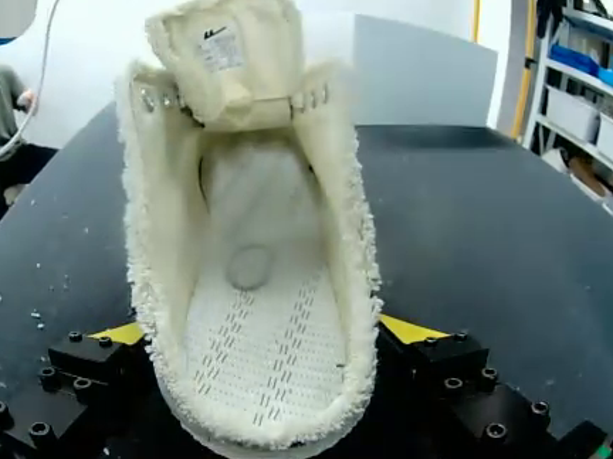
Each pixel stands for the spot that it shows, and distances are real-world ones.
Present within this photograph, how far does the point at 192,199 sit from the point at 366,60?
0.937 ft

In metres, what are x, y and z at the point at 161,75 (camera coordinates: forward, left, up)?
(0.113, 0.066, 0.071)

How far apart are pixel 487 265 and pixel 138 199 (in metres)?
0.19

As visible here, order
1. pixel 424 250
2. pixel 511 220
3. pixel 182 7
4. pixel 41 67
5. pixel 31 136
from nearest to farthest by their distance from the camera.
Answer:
pixel 182 7
pixel 424 250
pixel 511 220
pixel 41 67
pixel 31 136

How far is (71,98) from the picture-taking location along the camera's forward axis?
111.4 centimetres

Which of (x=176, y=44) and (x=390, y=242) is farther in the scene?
(x=390, y=242)

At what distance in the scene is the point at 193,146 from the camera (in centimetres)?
14.1

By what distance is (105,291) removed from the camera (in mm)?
128

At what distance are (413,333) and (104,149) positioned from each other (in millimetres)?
349

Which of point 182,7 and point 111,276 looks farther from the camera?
point 111,276

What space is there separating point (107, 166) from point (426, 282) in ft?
0.95

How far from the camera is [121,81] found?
0.289 ft

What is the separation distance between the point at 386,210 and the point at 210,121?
13.2 cm

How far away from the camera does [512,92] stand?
5.244ft

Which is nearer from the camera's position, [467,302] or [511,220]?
[467,302]

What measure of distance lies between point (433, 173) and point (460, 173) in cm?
3.5

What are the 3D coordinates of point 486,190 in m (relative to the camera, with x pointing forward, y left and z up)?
(0.247, -0.172, 0.034)

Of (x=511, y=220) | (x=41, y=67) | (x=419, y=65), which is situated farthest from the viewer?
(x=41, y=67)

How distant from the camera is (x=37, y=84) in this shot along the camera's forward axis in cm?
96.8

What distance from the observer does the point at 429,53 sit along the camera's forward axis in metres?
0.33

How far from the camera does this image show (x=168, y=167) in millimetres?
111

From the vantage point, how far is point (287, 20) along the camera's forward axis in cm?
12.3

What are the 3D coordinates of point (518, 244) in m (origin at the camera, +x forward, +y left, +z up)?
(0.184, -0.160, -0.013)
